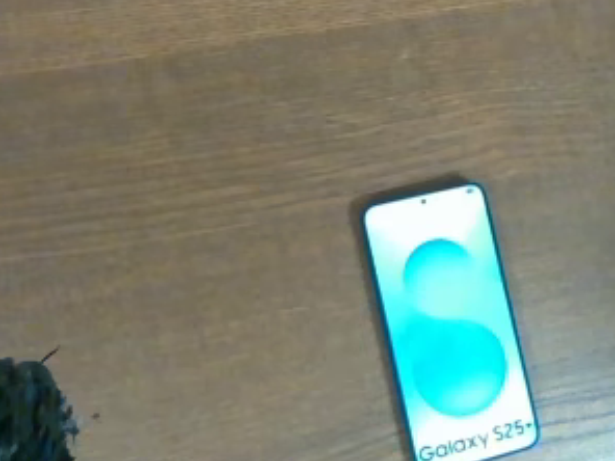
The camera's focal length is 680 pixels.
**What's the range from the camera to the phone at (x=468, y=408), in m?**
About 0.385 metres.

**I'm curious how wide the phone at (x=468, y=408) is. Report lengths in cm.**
About 7.3 centimetres.

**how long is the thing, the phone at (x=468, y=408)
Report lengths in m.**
About 0.155 metres.

